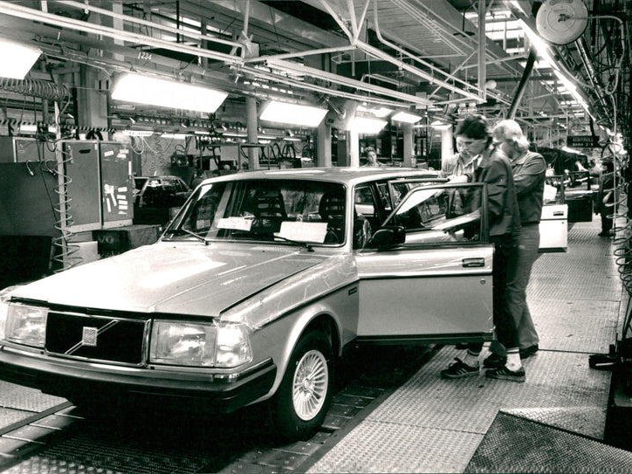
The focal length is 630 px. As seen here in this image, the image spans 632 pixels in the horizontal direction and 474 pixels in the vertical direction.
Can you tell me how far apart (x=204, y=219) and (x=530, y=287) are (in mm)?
5188

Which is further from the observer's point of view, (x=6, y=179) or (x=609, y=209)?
(x=609, y=209)

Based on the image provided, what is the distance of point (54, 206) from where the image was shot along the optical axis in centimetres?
708

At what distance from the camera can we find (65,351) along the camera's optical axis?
3.49 metres

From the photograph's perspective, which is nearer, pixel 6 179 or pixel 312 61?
pixel 6 179

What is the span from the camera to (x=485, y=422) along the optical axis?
13.2ft

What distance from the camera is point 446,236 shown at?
515 cm

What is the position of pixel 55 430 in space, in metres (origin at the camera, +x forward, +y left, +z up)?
(4.14, 1.70, -1.26)

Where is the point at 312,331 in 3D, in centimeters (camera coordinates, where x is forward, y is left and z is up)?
(386, 2, -57)

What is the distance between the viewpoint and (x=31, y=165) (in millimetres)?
7137

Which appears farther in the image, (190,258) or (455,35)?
(455,35)

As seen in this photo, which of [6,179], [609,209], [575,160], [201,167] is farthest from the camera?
[575,160]

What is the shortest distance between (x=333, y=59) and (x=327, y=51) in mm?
5873

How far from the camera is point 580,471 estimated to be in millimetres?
3246

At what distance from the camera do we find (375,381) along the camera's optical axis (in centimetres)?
506

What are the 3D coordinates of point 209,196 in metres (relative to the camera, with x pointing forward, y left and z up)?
(5.01, 0.84, 0.32)

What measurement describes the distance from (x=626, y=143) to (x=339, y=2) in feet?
21.3

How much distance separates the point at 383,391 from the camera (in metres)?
4.80

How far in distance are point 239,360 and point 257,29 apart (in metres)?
8.39

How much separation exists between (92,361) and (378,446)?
1675 mm

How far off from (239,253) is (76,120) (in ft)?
20.4

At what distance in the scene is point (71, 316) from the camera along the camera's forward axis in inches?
138

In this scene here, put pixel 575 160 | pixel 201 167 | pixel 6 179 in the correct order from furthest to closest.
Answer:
pixel 575 160 > pixel 201 167 > pixel 6 179
